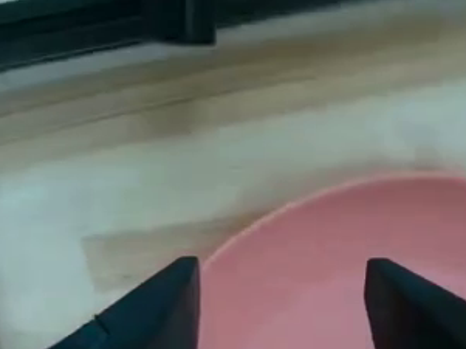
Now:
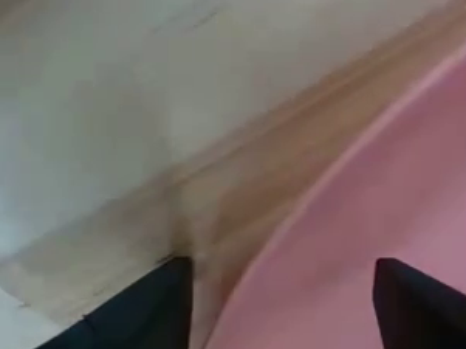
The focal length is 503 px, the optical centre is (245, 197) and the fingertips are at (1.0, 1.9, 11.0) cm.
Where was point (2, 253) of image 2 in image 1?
[97, 233]
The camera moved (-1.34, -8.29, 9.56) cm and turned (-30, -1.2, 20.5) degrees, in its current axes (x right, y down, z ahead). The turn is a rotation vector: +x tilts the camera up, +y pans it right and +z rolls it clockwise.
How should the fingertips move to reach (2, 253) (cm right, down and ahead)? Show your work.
In image 1: (97, 233)
Lens distortion: small
With the camera's turn undone = (97, 233) rotated by (30, 1.2, -20.5) degrees = (71, 15)
Shift in y = 15 - 253 = -238 px
Pixels from centre = 15 - 197 = -182 px
Depth = (focal length * move down - pixels from centre * move ahead) / shift = (503 * (-8.29) - (-182) * 9.56) / (-238) = (-4169.87 - (-1739.92)) / (-238) = -2429.95 / (-238) = 10.2 cm
Right of the camera = (x - centre x) * depth / focal length = (2 - 245) * 10.2 / 503 = -4.9 cm
Down from the camera = (y - centre y) * depth / focal length = (253 - 197) * 10.2 / 503 = 1.1 cm
Offset = (right, down, depth) - fingertips = (-4.9, 1.1, 10.2) - (1.0, 1.9, 11.0) = (-5.9, -0.8, -0.8) cm
Between the fingers? no
